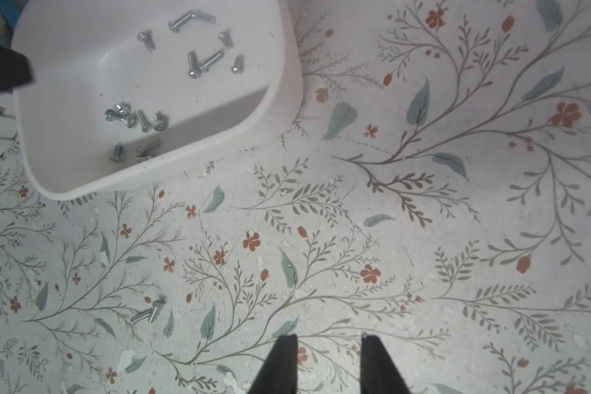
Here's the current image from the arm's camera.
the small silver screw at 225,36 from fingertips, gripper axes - Left 9 centimetres, up 10 centimetres, forward 21 centimetres.
